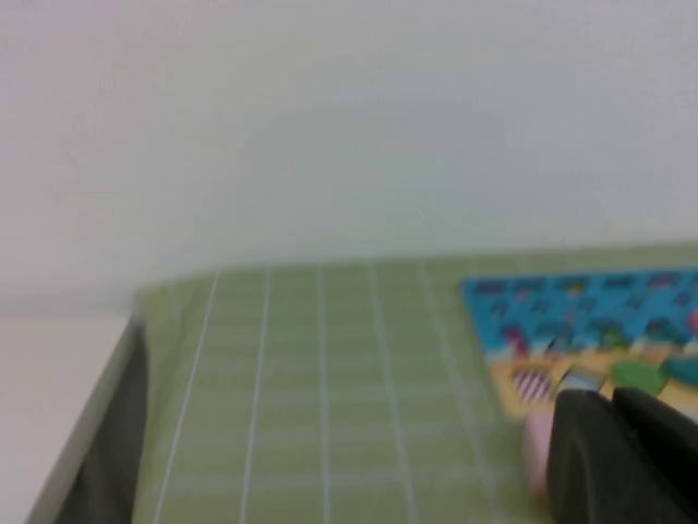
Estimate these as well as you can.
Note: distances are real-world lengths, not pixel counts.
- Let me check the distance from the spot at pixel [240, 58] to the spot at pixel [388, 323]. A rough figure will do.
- 26 centimetres
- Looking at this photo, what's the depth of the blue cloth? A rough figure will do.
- I don't see any blue cloth in this image.
